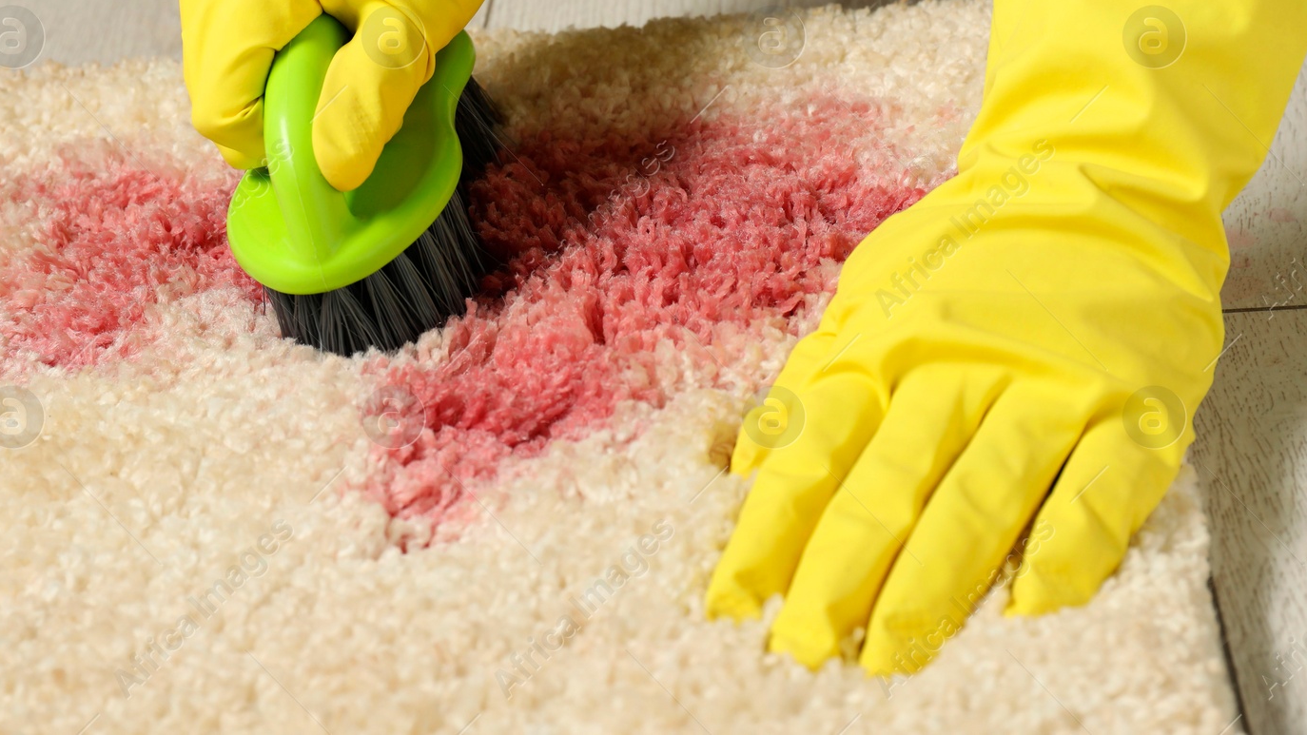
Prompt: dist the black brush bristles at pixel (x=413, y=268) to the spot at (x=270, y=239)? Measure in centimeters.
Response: roughly 4.5cm

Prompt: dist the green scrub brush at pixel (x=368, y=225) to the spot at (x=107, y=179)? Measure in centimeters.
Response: roughly 16.5cm

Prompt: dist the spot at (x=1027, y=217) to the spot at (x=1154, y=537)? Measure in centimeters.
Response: roughly 9.7cm

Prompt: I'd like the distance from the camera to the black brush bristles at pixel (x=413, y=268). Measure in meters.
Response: Roughly 0.562m from the viewpoint.

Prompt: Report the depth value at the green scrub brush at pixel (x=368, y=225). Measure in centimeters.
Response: The camera is 54.6cm from the green scrub brush at pixel (x=368, y=225).

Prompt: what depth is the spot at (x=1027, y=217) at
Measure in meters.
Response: 0.514m, roughly.

